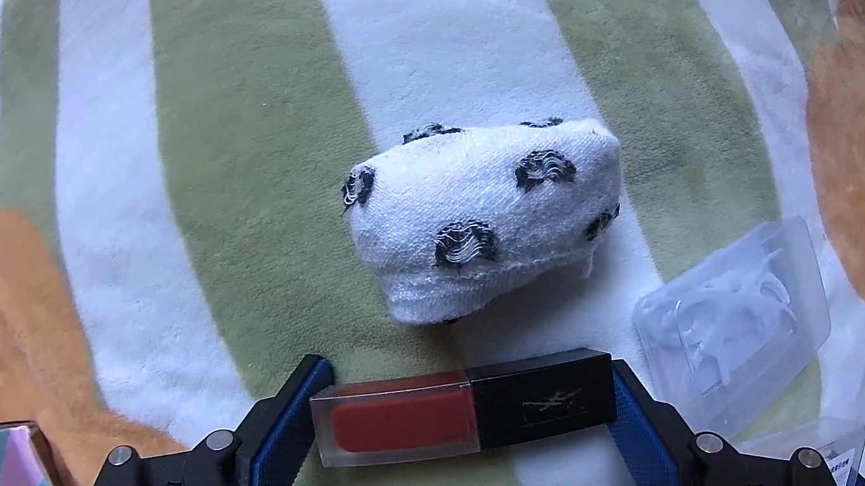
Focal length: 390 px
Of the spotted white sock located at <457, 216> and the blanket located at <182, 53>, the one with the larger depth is the blanket.
